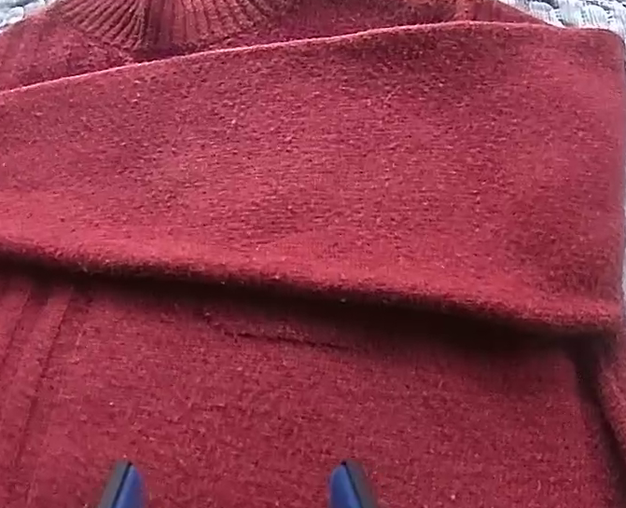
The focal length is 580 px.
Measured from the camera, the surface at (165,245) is 23 cm away.
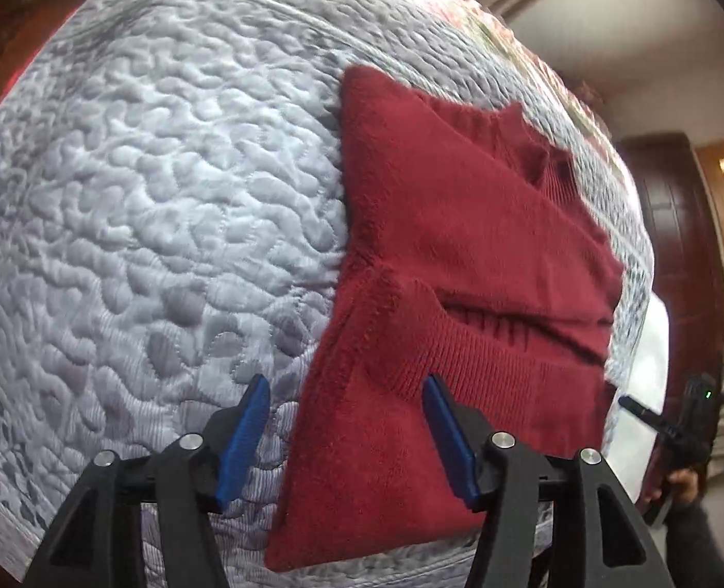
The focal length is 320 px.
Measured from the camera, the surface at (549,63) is 128 cm away.
